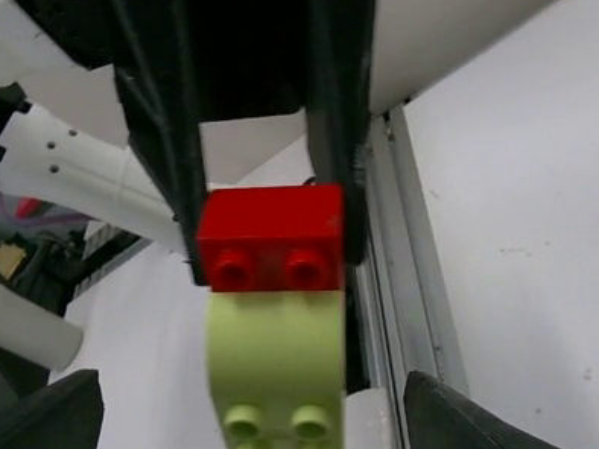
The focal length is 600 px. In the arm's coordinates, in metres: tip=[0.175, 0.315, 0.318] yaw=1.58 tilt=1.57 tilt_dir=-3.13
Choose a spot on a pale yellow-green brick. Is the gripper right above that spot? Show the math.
Pale yellow-green brick: at (277, 379)
Where the gripper would land: (251, 382)
Offset right in the image ~ 0.010 m
Offset up in the image ~ -0.004 m
Image right, in the arm's axes = (cos(yaw), sin(yaw)) = (cos(1.58), sin(1.58)) = (-0.009, 1.000)
Image up, in the arm's axes = (-sin(yaw), cos(yaw)) = (-1.000, -0.009)
Move = offset right * image right + offset up * image up = 0.010 * (-0.009, 1.000) + (-0.004) * (-1.000, -0.009) = (0.004, 0.010) m
Target = tip + move = (0.175, 0.315) + (0.004, 0.010) = (0.179, 0.325) m
Length of the move = sqrt(0.004**2 + 0.010**2) = 0.011 m
Lined up (within 0.02 m)? 0.011 < 0.02, so yes
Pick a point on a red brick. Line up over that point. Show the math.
Red brick: at (274, 235)
Where the gripper would land: (251, 382)
Offset right in the image ~ 0.027 m
Offset up in the image ~ 0.016 m
Image right, in the arm's axes = (cos(yaw), sin(yaw)) = (cos(1.58), sin(1.58)) = (-0.009, 1.000)
Image up, in the arm's axes = (-sin(yaw), cos(yaw)) = (-1.000, -0.009)
Move = offset right * image right + offset up * image up = 0.027 * (-0.009, 1.000) + 0.016 * (-1.000, -0.009) = (-0.016, 0.027) m
Target = tip + move = (0.175, 0.315) + (-0.016, 0.027) = (0.159, 0.342) m
Length of the move = sqrt((-0.016)**2 + 0.027**2) = 0.031 m
Lined up before moving (within 0.02 m)? 0.031 >= 0.02, so no
